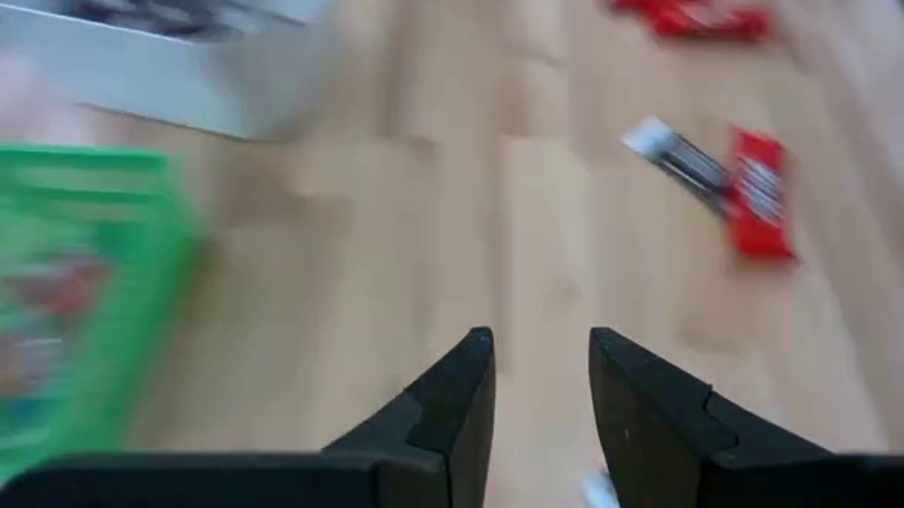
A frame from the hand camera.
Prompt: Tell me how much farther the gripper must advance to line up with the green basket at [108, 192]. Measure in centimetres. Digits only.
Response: 16.4

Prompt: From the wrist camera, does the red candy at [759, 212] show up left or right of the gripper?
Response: right

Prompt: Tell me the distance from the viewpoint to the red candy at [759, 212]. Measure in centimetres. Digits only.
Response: 28.2

